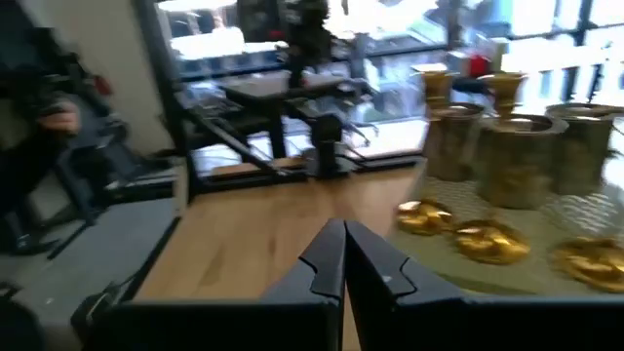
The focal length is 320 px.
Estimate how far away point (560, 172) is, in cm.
36.0
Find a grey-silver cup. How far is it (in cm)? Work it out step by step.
Pixel: (453, 117)
Edge pixels: (426, 138), (469, 143)
Span in pixels = √((469 - 426)² + (143 - 138)²) = 43 px
Real span ≈ 5.4 cm
Depth = focal length × real span / span in pixels = 320 × 5.4 / 43 = 40.2 cm
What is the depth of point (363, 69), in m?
3.362
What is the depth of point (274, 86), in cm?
142.1
